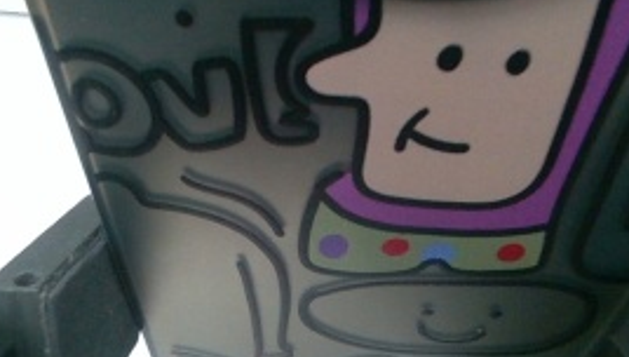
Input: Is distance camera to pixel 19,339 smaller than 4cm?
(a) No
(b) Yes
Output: a
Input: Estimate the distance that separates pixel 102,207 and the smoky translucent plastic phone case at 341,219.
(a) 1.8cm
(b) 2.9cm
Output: b
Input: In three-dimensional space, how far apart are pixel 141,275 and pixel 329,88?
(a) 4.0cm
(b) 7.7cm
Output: a
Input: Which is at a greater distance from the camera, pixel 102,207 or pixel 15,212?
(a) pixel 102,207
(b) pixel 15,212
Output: b
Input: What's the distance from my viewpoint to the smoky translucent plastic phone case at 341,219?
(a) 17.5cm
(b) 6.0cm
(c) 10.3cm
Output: b
